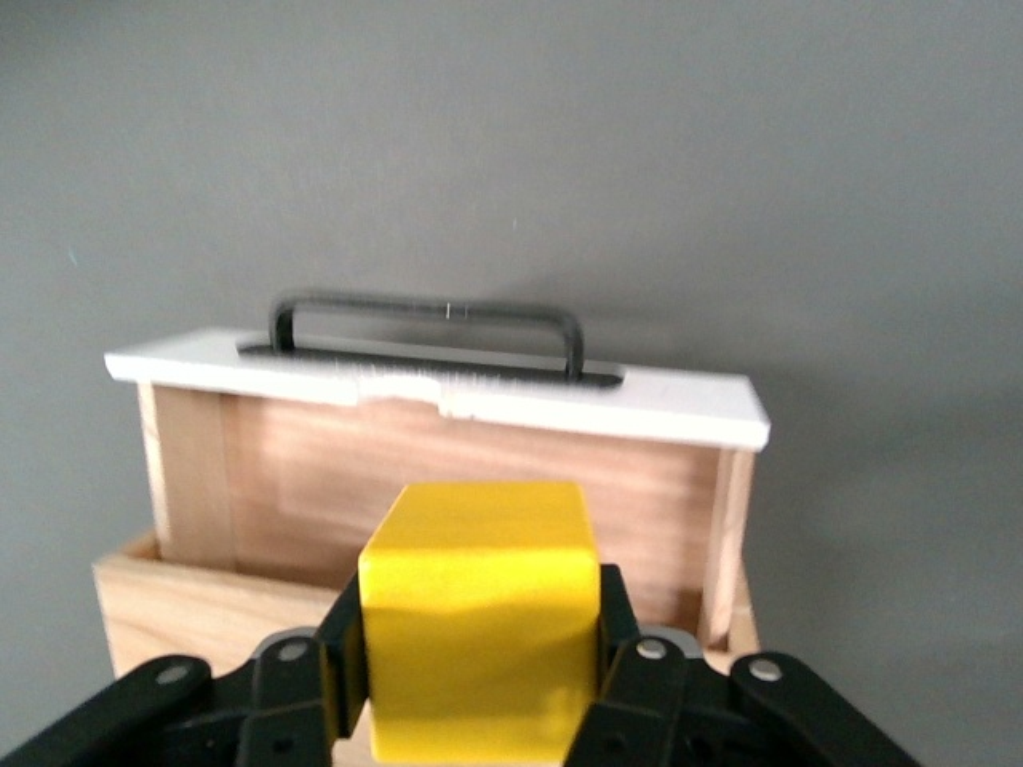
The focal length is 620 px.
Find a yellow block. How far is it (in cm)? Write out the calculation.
Pixel: (477, 571)
Edges: (365, 622), (597, 622)
Apparent span = 597 - 365 = 232 px
Real span ~ 4.7 cm
Distance = focal length * real span / apparent span = 620 * 4.7 / 232 = 12.6 cm
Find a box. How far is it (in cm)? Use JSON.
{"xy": [278, 456], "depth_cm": 36.8}
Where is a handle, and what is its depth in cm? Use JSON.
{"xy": [491, 312], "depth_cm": 30.2}
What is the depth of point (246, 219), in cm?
46.0
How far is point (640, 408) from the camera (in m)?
0.26
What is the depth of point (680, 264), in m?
0.41
